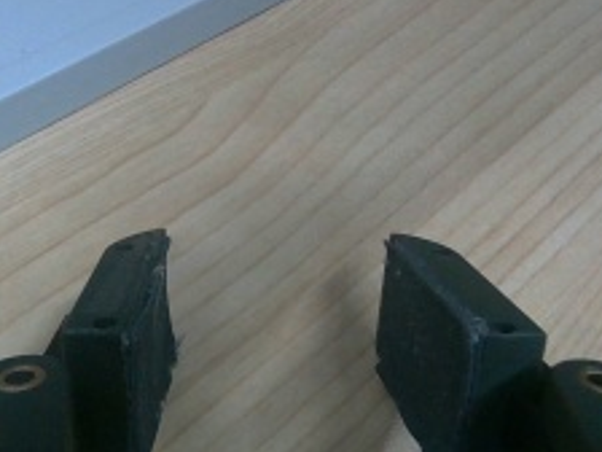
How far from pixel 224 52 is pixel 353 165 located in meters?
0.046

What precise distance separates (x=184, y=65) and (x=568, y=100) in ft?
0.310

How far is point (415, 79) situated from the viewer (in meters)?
0.151

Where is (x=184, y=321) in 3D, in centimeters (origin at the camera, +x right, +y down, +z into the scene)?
(-2.2, 1.8, 10.7)

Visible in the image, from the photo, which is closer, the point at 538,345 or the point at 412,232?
the point at 538,345

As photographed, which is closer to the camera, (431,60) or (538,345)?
(538,345)

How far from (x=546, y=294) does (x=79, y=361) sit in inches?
3.68

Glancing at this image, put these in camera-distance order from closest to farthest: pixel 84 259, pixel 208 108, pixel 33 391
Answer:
1. pixel 33 391
2. pixel 84 259
3. pixel 208 108

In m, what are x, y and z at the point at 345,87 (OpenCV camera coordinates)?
(0.010, -0.033, 0.147)

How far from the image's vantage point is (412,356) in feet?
0.278

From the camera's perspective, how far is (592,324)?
12.0 cm

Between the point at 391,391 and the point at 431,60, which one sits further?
the point at 431,60

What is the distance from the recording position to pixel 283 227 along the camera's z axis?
122 mm

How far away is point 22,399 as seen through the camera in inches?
2.37

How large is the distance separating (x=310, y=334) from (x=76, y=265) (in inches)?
1.88

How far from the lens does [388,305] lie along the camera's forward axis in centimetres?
9.3

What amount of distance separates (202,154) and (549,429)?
0.291 feet

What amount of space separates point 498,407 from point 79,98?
0.108 m

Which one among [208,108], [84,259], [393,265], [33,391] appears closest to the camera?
[33,391]

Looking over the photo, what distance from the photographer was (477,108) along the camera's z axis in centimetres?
14.9

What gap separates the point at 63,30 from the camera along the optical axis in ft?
0.445

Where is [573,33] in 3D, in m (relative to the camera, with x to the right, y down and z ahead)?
(0.071, -0.051, 0.169)

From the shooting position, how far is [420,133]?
142mm
